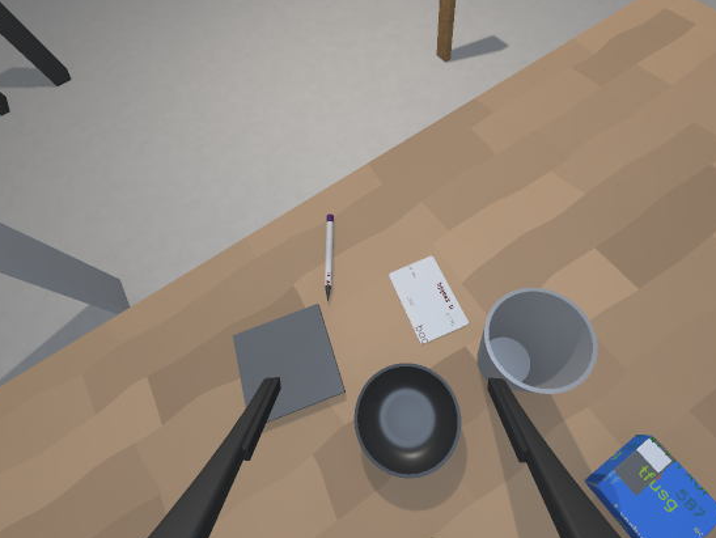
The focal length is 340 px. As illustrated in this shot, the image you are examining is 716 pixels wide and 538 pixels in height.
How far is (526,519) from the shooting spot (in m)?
0.265

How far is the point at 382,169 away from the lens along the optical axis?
436mm

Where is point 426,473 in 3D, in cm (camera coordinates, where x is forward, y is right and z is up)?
(27.4, 5.7, -17.0)

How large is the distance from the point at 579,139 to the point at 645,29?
0.230 m

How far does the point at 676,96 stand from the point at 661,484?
0.453 meters

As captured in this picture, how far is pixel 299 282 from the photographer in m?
0.389

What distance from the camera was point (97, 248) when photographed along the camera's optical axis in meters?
1.648

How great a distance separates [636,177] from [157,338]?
0.573m

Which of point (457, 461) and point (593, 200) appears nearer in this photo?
point (457, 461)

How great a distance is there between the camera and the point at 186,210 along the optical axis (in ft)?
5.444

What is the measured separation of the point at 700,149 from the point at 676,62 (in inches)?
5.87

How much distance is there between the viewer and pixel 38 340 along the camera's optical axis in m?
1.489

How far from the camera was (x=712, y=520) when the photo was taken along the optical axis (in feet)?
0.745

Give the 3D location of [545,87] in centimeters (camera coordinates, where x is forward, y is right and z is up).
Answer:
(45.1, 25.3, 24.5)

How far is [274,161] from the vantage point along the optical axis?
170.0cm

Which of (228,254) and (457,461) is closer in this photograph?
(457,461)
